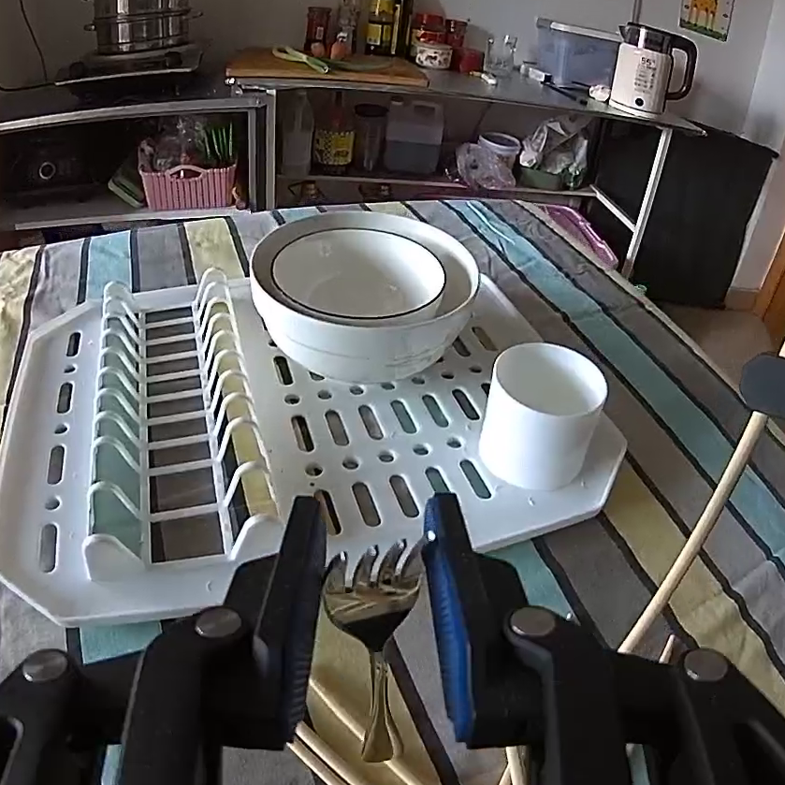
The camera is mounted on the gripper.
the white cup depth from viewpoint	34.2cm
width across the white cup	6.3cm
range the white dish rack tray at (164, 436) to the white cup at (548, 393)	24.2cm
